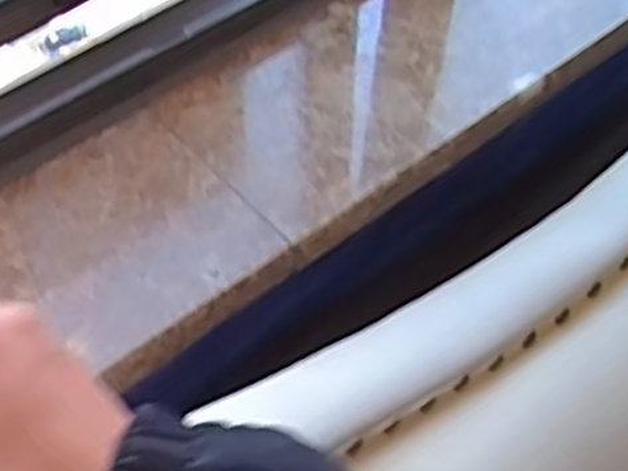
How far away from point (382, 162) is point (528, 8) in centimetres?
19.9

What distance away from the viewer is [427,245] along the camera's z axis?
0.85m

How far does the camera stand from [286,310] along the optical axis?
80.4 centimetres

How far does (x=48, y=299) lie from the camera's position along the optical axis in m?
0.57

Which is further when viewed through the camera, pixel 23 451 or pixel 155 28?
pixel 155 28

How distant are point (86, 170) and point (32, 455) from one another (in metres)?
0.30

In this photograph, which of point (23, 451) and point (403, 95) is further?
point (403, 95)

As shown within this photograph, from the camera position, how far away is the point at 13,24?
0.65 m

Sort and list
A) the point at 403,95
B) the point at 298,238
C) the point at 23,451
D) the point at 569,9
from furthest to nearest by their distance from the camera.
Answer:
the point at 569,9
the point at 403,95
the point at 298,238
the point at 23,451

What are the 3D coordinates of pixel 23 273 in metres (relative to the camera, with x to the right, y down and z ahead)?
(-0.177, 0.023, 0.582)

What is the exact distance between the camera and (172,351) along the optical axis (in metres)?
0.58

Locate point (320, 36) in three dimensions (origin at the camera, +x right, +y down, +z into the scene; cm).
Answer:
(0.4, -14.6, 73.5)

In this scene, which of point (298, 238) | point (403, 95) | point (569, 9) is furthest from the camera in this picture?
point (569, 9)

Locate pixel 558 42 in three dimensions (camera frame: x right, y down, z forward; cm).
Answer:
(17.9, -14.2, 75.9)

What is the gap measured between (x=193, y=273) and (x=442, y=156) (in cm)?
19.6

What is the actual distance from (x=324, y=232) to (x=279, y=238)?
1.22 inches

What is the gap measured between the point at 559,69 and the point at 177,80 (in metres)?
0.28

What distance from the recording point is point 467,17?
0.78 m

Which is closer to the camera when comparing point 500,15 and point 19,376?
point 19,376

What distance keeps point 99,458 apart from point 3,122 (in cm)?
33.8

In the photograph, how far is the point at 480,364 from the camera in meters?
0.65

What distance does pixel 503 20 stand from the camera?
2.506 ft

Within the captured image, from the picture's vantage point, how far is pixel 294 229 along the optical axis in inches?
24.46
